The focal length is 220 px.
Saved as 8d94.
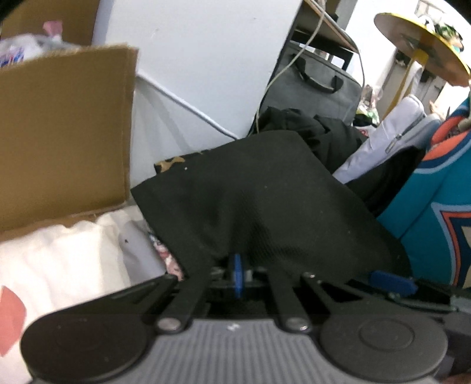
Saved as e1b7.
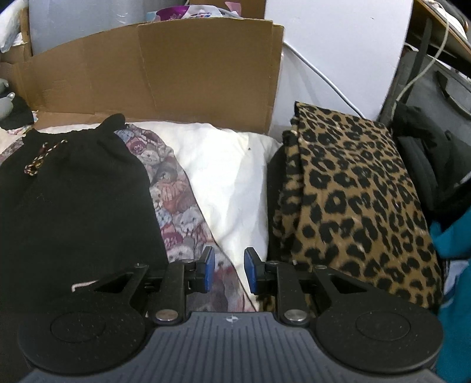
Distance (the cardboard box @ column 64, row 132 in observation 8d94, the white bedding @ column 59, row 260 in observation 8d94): 13.2 cm
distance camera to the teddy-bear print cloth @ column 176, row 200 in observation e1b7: 25.9 cm
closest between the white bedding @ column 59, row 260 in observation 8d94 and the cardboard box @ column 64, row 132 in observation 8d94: the cardboard box
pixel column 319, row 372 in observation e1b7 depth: 3.4 cm
